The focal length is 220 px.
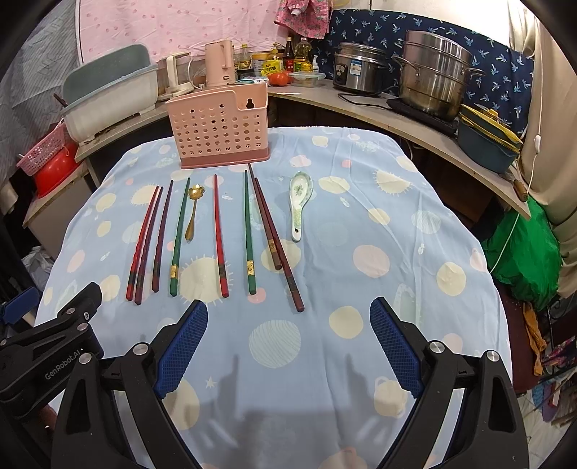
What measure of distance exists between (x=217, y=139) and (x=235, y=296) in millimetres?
292

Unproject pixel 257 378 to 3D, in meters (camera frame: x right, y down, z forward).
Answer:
(-0.028, 0.118, 0.168)

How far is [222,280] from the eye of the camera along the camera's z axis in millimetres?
232

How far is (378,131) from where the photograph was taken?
0.60 metres

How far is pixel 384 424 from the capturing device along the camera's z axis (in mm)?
133

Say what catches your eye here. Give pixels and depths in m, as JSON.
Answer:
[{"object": "bottles", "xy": [288, 58], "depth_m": 0.959}, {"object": "holder", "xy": [221, 132], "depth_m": 0.354}]

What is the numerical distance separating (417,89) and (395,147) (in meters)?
0.41

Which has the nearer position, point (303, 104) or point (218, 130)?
point (218, 130)

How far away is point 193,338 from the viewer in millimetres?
93

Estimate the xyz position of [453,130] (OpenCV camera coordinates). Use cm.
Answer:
(56.8, -38.9, 54.8)

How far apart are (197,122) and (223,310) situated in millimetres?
324

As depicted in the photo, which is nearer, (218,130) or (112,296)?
(112,296)

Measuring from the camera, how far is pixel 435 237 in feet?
0.89

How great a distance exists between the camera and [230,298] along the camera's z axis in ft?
0.73

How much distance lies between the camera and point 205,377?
16.5cm

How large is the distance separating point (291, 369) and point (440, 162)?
0.73 metres

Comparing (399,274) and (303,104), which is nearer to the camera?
(399,274)

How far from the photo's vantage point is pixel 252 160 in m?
0.40
